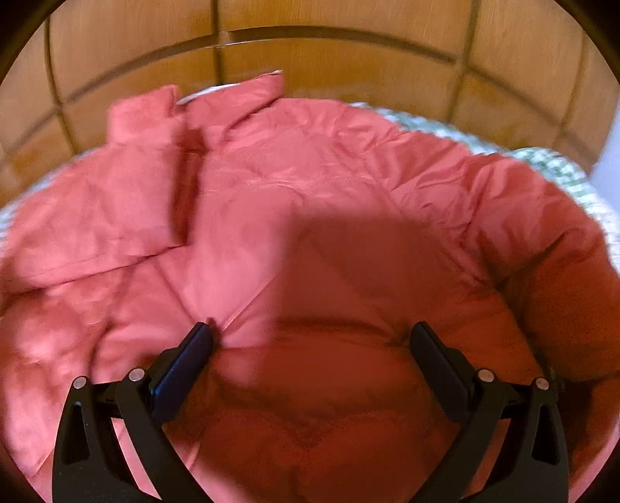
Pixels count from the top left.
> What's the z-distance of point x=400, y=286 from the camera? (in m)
The depth is 0.122 m.
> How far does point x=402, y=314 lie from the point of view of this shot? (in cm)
11.4 cm, roughly.
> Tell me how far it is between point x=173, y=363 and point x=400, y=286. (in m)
approx 0.115 m
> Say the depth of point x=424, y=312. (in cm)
11.4 cm.
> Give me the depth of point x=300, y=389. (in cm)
Approximately 9.1 cm.
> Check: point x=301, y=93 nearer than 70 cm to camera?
Yes
